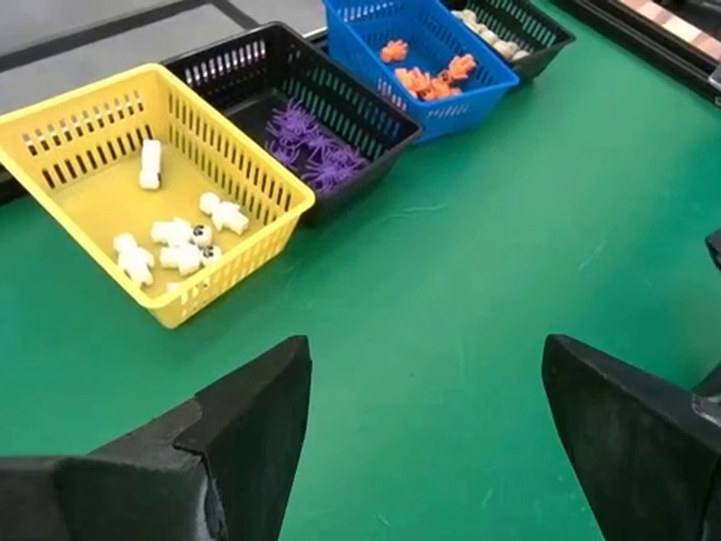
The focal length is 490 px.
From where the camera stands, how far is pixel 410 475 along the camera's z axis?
26.1cm

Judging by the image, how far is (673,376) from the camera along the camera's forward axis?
33.5 cm

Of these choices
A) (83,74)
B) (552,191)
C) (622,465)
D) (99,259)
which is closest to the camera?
(622,465)

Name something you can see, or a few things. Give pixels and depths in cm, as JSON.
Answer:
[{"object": "black bin", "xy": [296, 113], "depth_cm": 39.0}, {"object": "yellow bin", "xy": [146, 188], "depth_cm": 32.2}, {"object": "blue bin", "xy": [416, 53], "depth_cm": 47.3}]

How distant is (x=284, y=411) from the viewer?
0.086 m

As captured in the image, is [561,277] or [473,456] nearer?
[473,456]

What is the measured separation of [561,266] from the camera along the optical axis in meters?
0.372

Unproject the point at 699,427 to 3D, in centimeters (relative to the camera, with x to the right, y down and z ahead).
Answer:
(4.5, 2.1, 6.2)

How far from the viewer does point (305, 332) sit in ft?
0.974

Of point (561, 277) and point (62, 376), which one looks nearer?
point (62, 376)

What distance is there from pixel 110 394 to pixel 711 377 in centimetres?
37.0

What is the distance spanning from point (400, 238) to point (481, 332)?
0.089m

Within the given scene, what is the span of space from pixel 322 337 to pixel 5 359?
16.4 centimetres

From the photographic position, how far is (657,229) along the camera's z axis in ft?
1.384

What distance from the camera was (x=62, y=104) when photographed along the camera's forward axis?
11.08 inches

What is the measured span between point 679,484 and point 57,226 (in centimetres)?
33.4

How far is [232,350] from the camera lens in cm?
28.1

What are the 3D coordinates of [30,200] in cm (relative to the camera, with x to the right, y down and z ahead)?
(-20.3, -4.3, 30.7)
